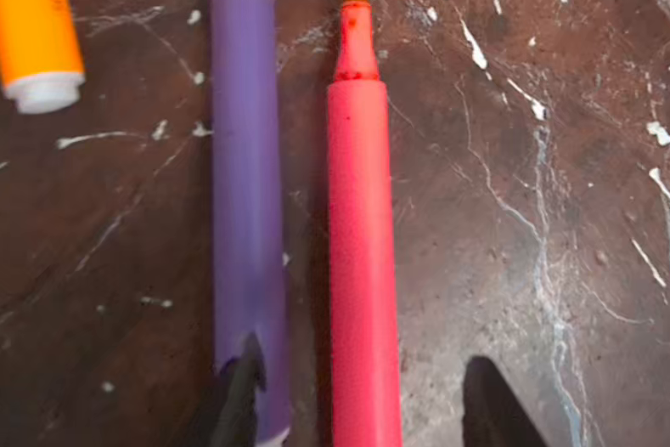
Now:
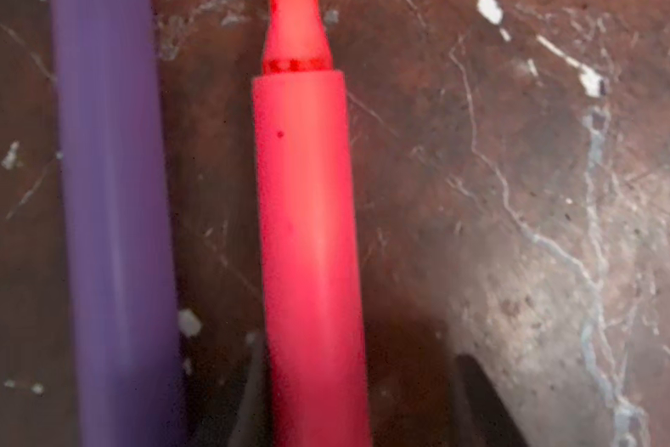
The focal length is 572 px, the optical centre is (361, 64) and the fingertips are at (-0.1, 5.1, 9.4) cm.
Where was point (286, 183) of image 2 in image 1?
[350, 151]
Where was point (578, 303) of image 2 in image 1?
[531, 252]
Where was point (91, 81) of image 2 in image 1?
[243, 77]
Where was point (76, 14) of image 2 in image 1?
[235, 35]
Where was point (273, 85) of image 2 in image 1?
[343, 88]
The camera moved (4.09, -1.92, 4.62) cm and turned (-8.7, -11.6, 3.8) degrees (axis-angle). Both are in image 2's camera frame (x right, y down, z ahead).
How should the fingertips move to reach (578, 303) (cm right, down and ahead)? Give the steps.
Match in image 1: (531, 252)
Lens distortion: small
Corrected for the turn = (531, 252) rotated by (8.7, 11.6, -3.8) degrees = (668, 155)
Parallax in y = 155 - 303 = -148 px
Pixels from centre = 155 - 64 = 91 px
Depth = (focal length × move down - pixels from centre × move ahead) / parallax = (572 × (-1.92) - 91 × 4.62) / (-148) = (-1098.24 - 420.42) / (-148) = -1518.66 / (-148) = 10.3 cm
Right of the camera ≈ 3.9 cm
Down from the camera ≈ 4.0 cm
Offset = (right, down, depth) - fingertips = (3.9, 4.0, 10.3) - (-0.1, 5.1, 9.4) = (4.0, -1.1, 0.9) cm
Between the fingers? maybe
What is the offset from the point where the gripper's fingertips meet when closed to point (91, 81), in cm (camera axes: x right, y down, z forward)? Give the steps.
Match in image 1: (243, 77)
Lens distortion: small
Corrected for the turn = (243, 77) rotated by (8.7, 11.6, -3.8) degrees = (358, -6)
Parallax in x = 358 - 91 = 267 px
Pixels from centre = 358 - 361 = -3 px
Depth = (focal length × move right - pixels from centre × move ahead) / parallax = (572 × 4.09 - (-3) × 4.62) / 267 = (2339.48 - (-13.86)) / 267 = 2353.34 / 267 = 8.8 cm
Right of the camera = (x - centre x) × depth / focal length = (91 - 361) × 8.8 / 572 = -4.2 cm
Down from the camera = (y - centre y) × depth / focal length = (81 - 64) × 8.8 / 572 = 0.3 cm
Offset = (right, down, depth) - fingertips = (-4.2, 0.3, 8.8) - (-0.1, 5.1, 9.4) = (-4.1, -4.8, -0.6) cm
Between the fingers? no
